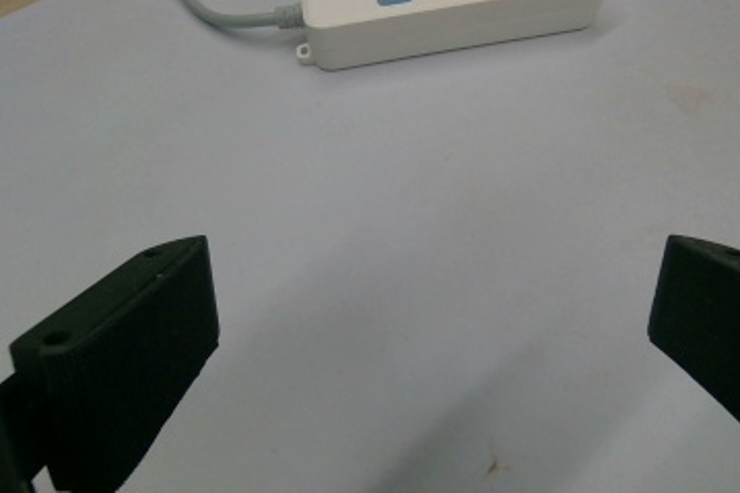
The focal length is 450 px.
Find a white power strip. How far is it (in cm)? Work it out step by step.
Pixel: (365, 31)
Edge pixels: (308, 34), (549, 34)
Size in the image = 549 - 308 = 241 px
Actual size: about 13.6 cm
Depth = focal length * actual size / size in the image = 450 * 13.6 / 241 = 25.4 cm
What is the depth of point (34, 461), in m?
0.06
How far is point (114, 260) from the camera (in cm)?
20.6
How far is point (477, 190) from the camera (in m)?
0.21
